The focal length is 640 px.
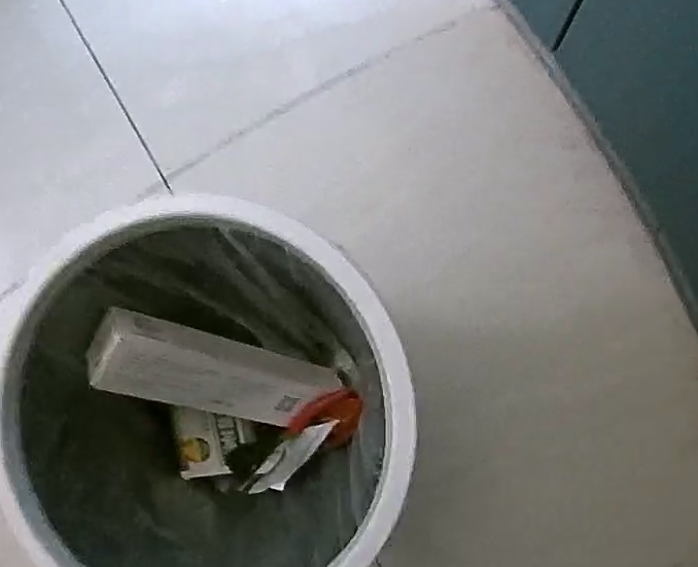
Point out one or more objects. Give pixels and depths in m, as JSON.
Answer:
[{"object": "long white box", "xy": [195, 366], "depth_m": 0.388}, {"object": "small carton", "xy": [210, 444], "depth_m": 0.467}]

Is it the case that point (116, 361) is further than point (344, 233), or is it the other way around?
point (344, 233)

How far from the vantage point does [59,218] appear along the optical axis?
23.16 inches

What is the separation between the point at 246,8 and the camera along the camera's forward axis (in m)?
0.601

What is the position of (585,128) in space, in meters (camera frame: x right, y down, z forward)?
(0.223, -0.153, 0.564)

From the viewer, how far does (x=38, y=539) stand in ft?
1.001

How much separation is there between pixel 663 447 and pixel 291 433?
0.352 m

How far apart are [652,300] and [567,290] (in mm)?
85

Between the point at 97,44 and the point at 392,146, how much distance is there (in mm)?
328

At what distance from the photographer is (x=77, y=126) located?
1.966 ft

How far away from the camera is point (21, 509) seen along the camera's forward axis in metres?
0.306

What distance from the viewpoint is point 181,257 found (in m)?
0.368

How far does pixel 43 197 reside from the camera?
592 millimetres

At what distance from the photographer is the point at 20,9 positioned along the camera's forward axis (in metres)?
0.623

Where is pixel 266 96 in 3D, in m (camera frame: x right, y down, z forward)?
(-0.074, -0.181, 0.589)

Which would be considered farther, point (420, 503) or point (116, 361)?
point (420, 503)

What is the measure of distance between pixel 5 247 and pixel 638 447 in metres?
0.652
